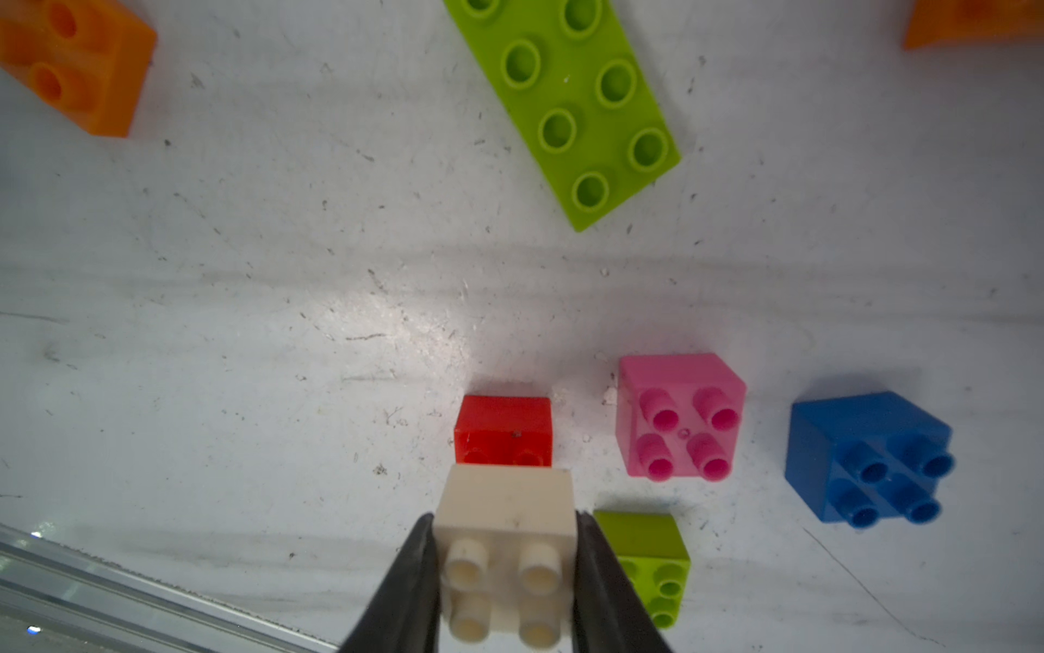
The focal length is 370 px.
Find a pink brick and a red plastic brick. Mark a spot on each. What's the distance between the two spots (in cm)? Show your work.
Pink brick: pixel (679, 404), depth ≈ 10.7 cm
Red plastic brick: pixel (502, 431), depth ≈ 11.3 cm
Gap across the image ≈ 5.3 cm
Depth gap = 11.3 − 10.7 = 0.6 cm
Distance = √(gap across the image² + depth gap²) = √(5.3² + 0.6²) = 5.3 cm
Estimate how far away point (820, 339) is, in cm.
11.7
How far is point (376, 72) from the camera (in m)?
0.100
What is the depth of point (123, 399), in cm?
14.2
